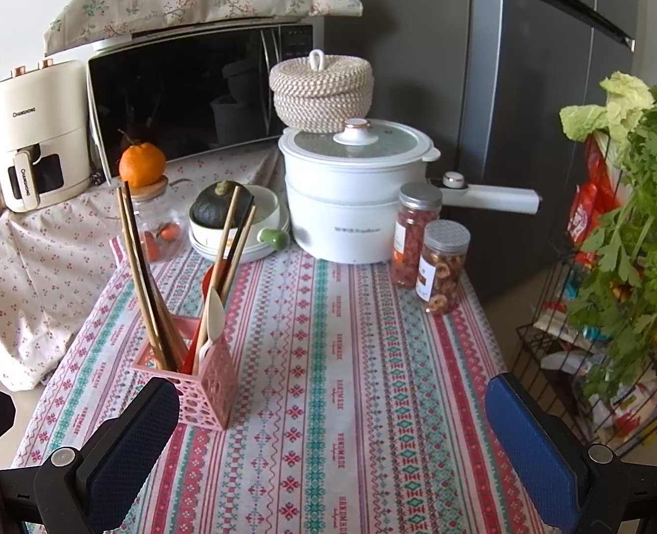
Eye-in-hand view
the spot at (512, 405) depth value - 0.085 meters
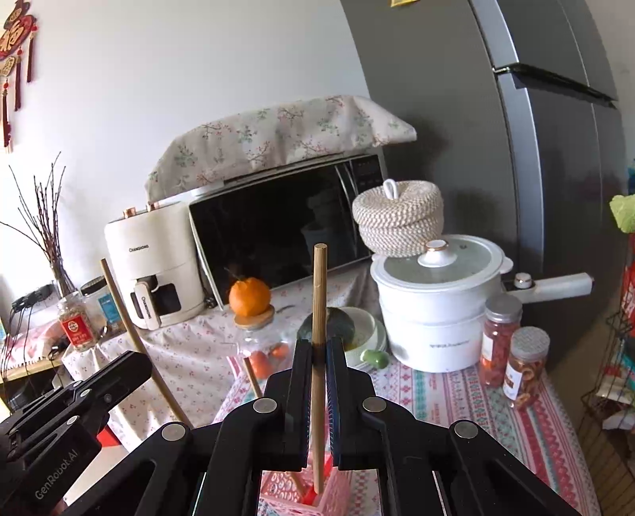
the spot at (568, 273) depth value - 0.557 meters
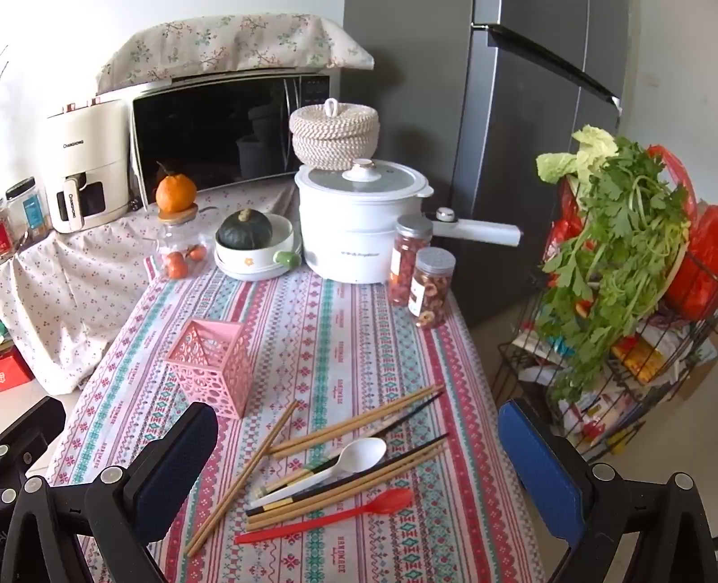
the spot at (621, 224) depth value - 0.218 meters
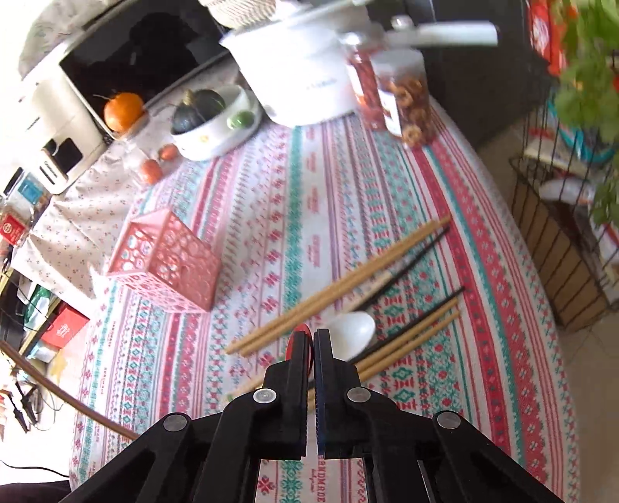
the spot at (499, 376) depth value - 0.170 meters
